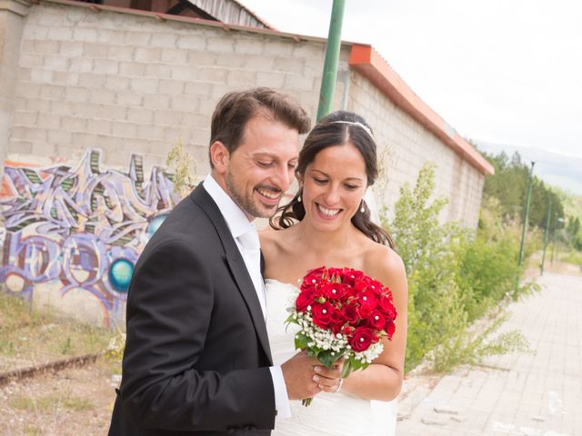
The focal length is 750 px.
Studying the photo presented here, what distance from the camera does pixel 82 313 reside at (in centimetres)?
1079

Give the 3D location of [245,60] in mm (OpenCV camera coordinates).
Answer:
(-601, -2064, 9859)

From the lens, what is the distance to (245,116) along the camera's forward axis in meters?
2.44

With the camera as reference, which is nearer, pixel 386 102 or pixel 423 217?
pixel 423 217

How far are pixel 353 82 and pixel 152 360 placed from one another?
794 cm

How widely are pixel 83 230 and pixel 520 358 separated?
7.67m

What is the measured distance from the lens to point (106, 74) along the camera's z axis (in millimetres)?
10578

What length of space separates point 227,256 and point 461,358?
9.14 metres

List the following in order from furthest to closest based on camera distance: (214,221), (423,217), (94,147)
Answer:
1. (94,147)
2. (423,217)
3. (214,221)

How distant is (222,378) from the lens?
214 cm

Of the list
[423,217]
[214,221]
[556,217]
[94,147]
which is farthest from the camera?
[556,217]

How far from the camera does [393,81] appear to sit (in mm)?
10617

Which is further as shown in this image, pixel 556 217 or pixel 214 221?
pixel 556 217

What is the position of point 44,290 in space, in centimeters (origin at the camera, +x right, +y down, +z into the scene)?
(-358, 105, 1092)

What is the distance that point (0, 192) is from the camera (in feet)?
36.5

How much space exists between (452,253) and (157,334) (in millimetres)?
7884

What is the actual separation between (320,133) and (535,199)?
7149 centimetres

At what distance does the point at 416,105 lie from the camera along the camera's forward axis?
12.4 metres

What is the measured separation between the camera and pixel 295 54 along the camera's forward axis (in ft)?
31.4

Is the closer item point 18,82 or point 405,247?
point 405,247

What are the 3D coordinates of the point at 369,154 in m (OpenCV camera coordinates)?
(0.36, -0.29, 3.45)

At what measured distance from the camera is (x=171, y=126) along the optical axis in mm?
10273

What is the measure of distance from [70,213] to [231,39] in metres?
3.46
